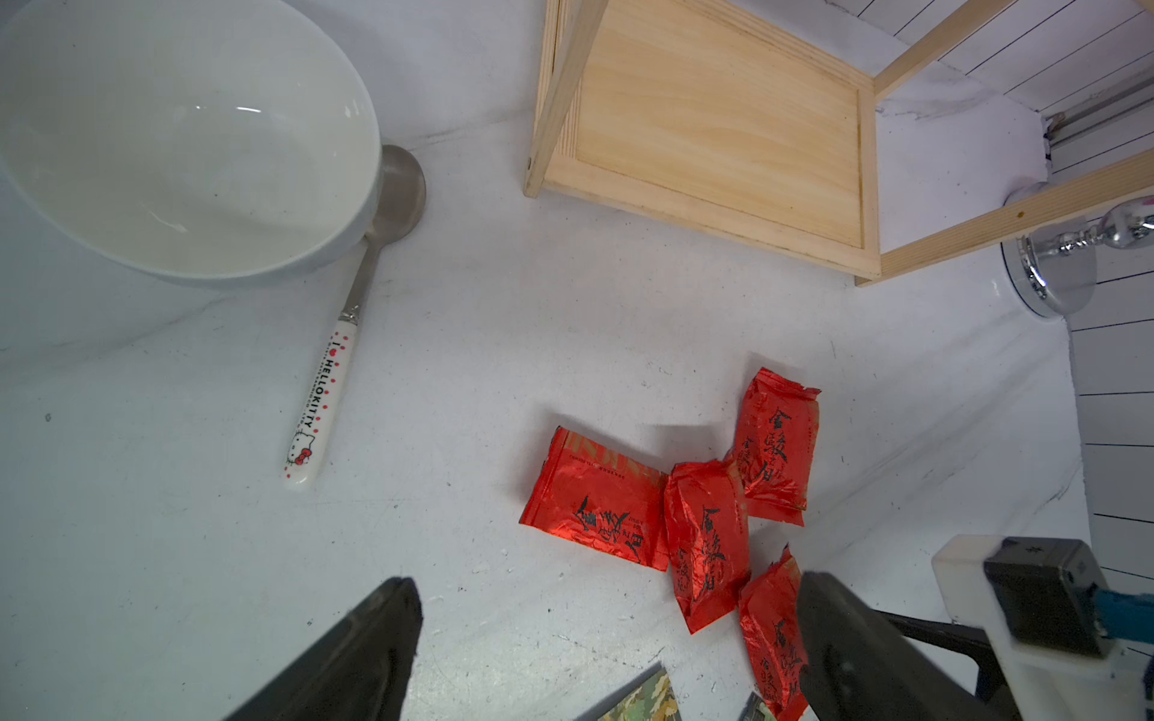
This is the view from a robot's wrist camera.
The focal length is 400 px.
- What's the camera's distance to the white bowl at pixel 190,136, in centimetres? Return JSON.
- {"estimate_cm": 19.4}
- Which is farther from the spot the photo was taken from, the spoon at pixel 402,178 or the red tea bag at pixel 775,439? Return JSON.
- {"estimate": "red tea bag"}
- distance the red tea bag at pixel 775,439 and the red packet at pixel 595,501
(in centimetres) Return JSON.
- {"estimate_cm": 13.3}
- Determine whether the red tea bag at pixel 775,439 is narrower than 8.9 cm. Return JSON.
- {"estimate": true}
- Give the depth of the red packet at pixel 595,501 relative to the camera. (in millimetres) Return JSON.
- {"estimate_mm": 233}
